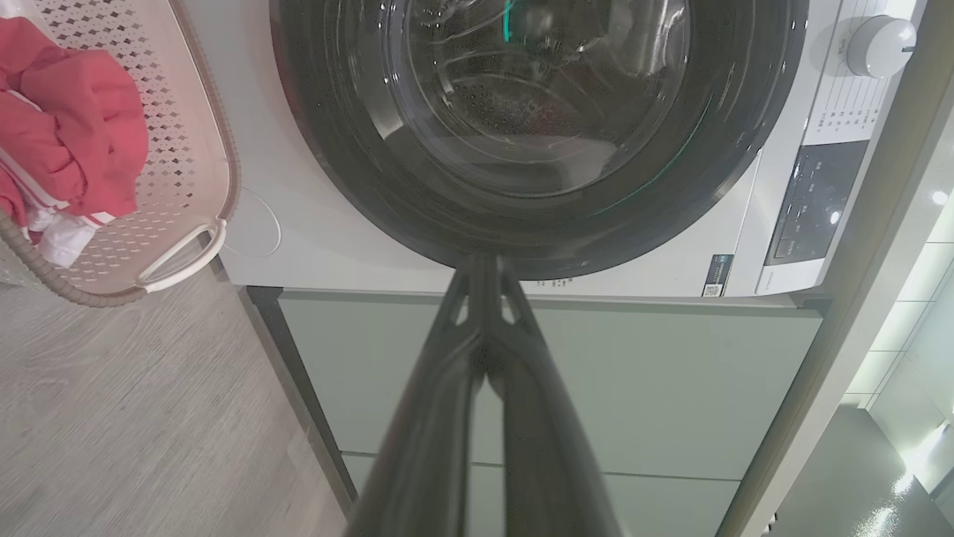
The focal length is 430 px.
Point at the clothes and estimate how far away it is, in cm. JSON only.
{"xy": [48, 123], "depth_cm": 32.5}
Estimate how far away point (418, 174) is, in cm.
49.7
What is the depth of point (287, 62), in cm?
42.9
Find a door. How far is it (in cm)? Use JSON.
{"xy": [543, 79], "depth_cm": 48.0}
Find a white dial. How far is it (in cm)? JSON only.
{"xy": [877, 47], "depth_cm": 39.3}
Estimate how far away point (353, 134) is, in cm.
46.7
